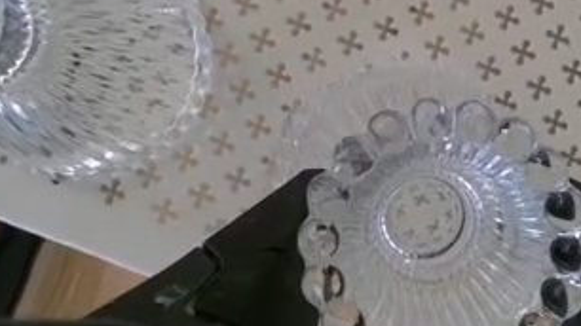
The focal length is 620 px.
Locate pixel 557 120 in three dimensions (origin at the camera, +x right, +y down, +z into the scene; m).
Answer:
(0.069, -0.011, 0.151)

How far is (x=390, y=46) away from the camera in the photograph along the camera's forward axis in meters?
0.15

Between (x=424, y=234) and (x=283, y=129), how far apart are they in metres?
0.07

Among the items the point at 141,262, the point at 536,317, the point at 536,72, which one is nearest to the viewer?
the point at 536,317

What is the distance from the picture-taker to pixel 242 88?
6.24 inches

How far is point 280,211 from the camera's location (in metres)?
0.09

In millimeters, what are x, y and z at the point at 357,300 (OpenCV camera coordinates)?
(10, 20, 93)

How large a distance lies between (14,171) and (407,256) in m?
0.12

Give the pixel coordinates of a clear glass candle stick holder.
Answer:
[439,234]

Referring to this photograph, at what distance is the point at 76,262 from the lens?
1.098ft

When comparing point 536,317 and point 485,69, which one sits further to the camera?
point 485,69

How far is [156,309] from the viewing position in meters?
0.07

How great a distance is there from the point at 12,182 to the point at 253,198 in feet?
0.20

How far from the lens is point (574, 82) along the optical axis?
0.15m

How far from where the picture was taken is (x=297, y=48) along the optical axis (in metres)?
0.15

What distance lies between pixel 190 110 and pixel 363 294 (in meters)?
0.08

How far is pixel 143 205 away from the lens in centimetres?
16.8

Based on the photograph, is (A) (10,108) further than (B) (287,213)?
Yes
